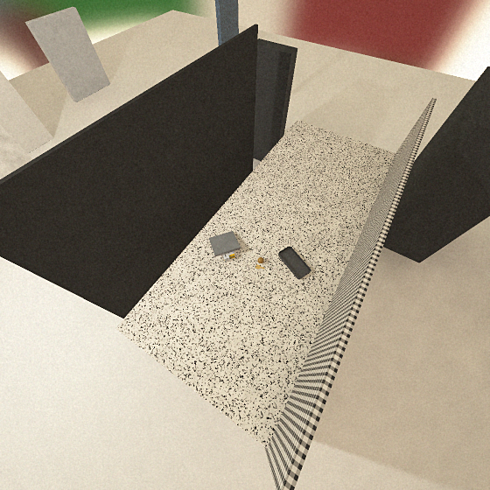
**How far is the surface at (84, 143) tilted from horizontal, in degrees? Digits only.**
90

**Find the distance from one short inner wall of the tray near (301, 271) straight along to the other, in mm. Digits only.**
150

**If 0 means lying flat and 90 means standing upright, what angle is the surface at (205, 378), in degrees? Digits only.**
0

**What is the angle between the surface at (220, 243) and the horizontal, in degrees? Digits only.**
15

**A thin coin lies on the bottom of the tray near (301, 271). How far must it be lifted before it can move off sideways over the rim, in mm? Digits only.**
16

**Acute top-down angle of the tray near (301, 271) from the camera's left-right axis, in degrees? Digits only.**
57

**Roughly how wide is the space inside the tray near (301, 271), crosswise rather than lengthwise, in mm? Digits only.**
70

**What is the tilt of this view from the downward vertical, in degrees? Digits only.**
31

